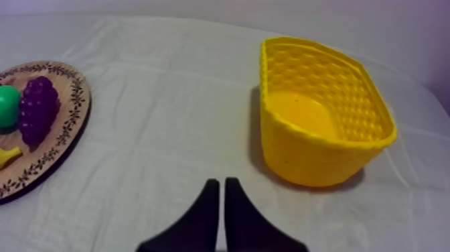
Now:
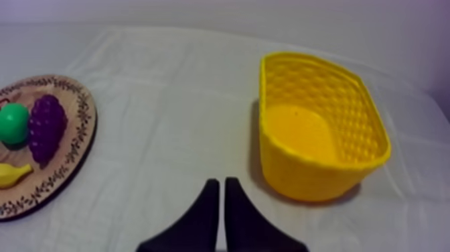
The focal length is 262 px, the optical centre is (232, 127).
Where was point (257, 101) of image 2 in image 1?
[257, 88]
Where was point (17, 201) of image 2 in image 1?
[4, 184]
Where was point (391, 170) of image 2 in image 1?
[394, 159]
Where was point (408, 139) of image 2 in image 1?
[410, 130]
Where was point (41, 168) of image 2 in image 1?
[31, 151]
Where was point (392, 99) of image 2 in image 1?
[391, 91]
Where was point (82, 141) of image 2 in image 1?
[74, 123]
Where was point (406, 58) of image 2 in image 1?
[405, 52]
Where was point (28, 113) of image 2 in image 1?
[20, 95]
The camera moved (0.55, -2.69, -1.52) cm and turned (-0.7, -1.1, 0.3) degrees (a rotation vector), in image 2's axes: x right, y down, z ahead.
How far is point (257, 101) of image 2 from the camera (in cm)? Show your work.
Match in image 1: (257, 88)
Lens distortion: small
Corrected for the turn = (257, 88) rotated by (0.7, 1.1, -0.3) degrees = (262, 84)
Shift in y = 84 - 101 = -17 px
Pixels from centre = 84 - 127 = -43 px
Depth = (focal length * move down - pixels from centre * move ahead) / shift = (262 * (-2.69) - (-43) * (-1.52)) / (-17) = (-704.78 - 65.36) / (-17) = -770.14 / (-17) = 45.3 cm
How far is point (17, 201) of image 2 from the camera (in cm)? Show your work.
Match in image 1: (4, 184)
Lens distortion: too large to triangulate
Depth by eye ~ 24.1 cm
